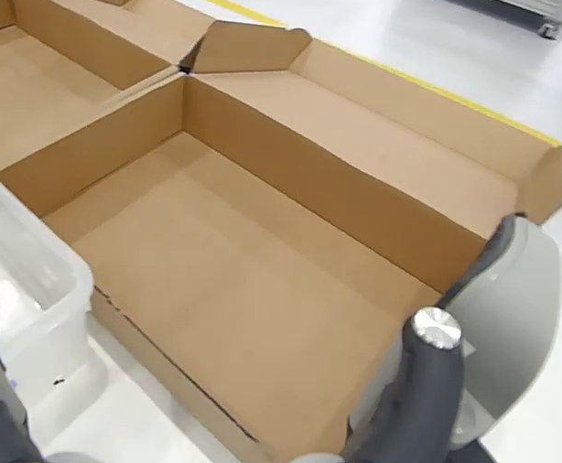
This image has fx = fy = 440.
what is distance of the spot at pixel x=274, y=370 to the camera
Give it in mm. Around 316 millimetres.
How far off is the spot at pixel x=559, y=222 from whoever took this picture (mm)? I'd estimate 1489 millimetres.
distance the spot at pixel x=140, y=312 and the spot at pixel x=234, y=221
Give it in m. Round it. About 0.12 metres.
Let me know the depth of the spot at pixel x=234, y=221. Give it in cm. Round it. Estimated at 40 centimetres.
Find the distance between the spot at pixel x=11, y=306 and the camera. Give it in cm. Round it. Maybe 30 centimetres.
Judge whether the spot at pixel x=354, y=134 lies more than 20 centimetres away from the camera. yes
